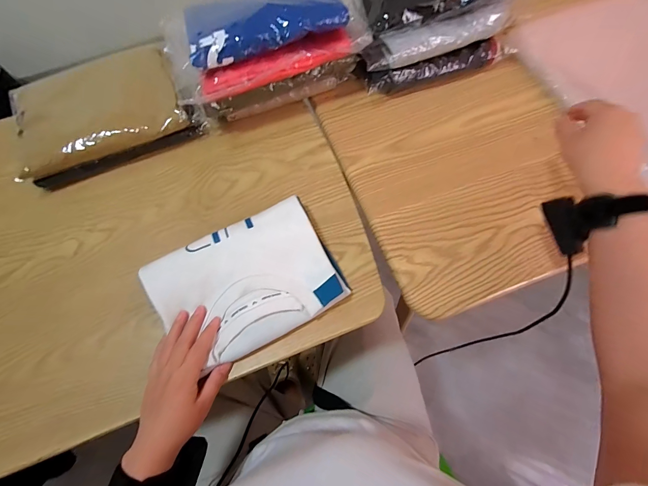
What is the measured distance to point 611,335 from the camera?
29.9 centimetres

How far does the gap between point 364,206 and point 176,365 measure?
330 mm

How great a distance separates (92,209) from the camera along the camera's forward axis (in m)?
0.49

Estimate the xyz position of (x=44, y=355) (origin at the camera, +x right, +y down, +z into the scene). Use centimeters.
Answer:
(-37.2, 14.9, 40.9)

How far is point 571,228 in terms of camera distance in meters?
0.35

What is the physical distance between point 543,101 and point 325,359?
623mm

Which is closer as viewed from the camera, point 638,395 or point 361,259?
point 638,395

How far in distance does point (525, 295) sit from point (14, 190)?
1.24m

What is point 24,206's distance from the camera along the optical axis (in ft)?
1.61

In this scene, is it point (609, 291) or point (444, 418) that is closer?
point (609, 291)

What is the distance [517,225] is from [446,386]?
766 millimetres

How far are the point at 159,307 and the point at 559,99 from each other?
71.3cm

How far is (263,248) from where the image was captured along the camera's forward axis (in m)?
0.41

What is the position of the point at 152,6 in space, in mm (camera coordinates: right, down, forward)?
(-394, -543, 707)

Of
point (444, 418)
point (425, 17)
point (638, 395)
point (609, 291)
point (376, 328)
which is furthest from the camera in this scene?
point (444, 418)

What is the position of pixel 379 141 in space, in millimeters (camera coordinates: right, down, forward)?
(94, -171, 516)

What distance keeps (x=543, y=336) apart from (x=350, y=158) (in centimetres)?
93.5

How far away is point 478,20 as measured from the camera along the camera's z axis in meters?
0.49

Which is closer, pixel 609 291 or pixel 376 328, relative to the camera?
pixel 609 291

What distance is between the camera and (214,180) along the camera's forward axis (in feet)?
1.66

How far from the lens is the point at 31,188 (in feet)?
1.61

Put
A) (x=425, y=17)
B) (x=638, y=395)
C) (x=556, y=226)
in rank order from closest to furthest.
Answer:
(x=638, y=395), (x=556, y=226), (x=425, y=17)

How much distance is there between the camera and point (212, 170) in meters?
0.51
